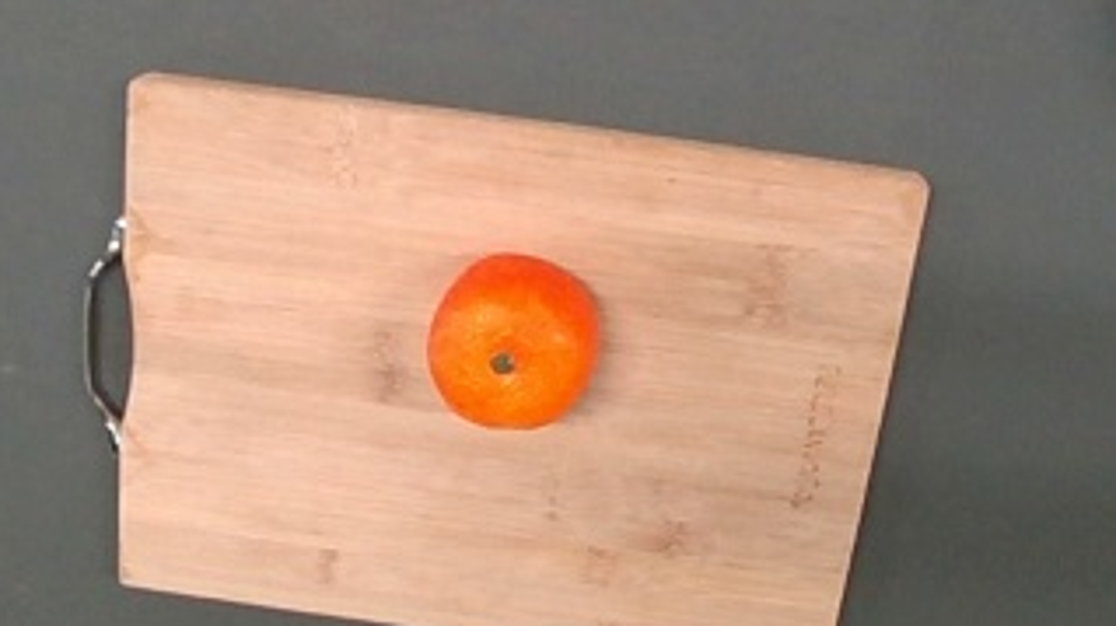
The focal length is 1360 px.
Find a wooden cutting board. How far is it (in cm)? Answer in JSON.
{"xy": [669, 522], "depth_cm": 60.2}
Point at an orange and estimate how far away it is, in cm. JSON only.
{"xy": [516, 337], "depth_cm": 51.8}
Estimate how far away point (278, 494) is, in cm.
60.9
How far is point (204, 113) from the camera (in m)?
0.56
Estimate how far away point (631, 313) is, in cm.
57.3
